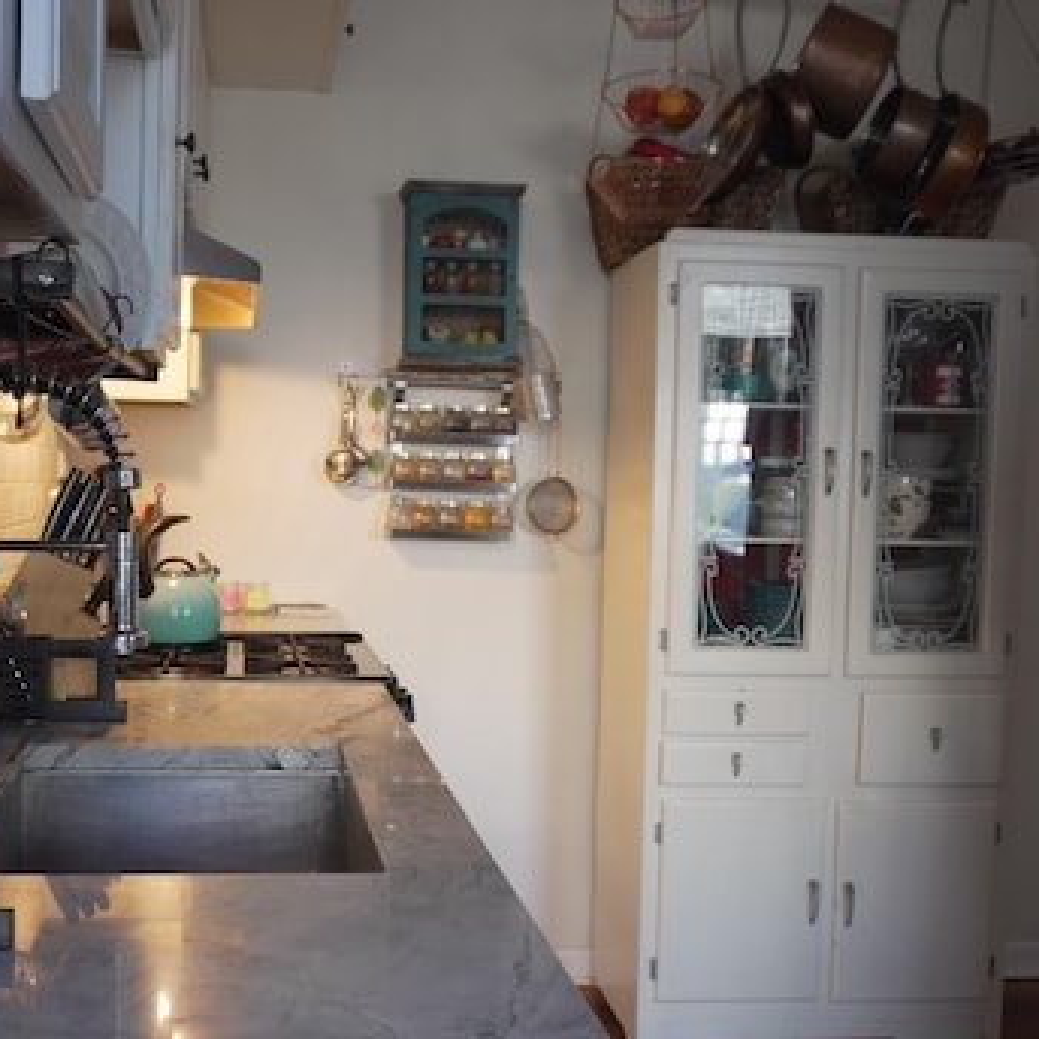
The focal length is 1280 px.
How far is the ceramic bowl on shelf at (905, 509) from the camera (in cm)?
296.9
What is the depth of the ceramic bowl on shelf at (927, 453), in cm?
302.0
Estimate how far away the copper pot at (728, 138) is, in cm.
289.6
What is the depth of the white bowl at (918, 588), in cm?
298.9
